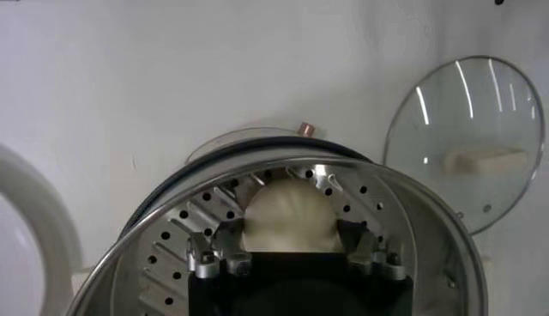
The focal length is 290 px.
Of the spot at pixel (479,113) and the spot at pixel (181,254), the one with the larger depth is the spot at pixel (479,113).
Of the spot at pixel (69,207) and the spot at pixel (455,303), the one with the larger depth is the spot at pixel (69,207).
The spot at pixel (43,295) lies at roughly 33.7 centimetres from the camera.
The spot at pixel (320,29) is at a depth of 36.7 centimetres.
The image puts the spot at pixel (121,16) at a depth of 32.0 centimetres.
Between the spot at pixel (69,207) and the spot at pixel (181,254), the distance is 21.3 centimetres.
The distance from the spot at pixel (43,295) to the spot at pixel (455,303) is 44.3 centimetres.
As the crow flies, the spot at pixel (479,113) to the spot at pixel (320,29) is 28.3 centimetres.
